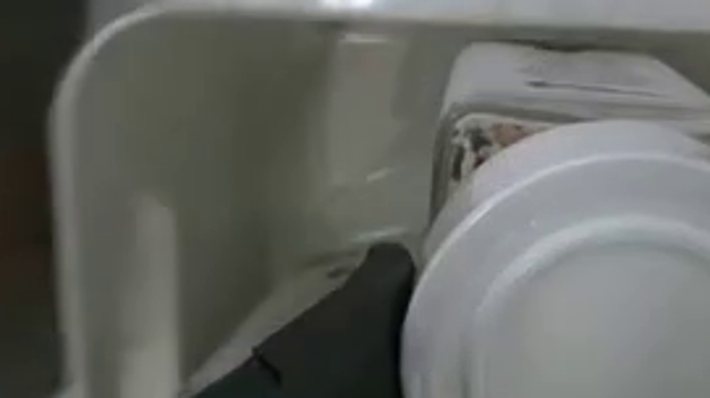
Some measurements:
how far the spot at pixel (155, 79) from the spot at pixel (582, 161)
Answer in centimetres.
Around 11.3 centimetres.
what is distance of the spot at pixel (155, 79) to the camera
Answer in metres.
Around 0.174 metres.
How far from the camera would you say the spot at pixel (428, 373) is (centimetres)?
Around 8.6 centimetres.
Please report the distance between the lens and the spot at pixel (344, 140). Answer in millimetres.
Around 237 millimetres.
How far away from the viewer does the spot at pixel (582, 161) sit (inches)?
Around 3.1 inches.
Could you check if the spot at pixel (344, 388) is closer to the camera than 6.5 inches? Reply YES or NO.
YES.
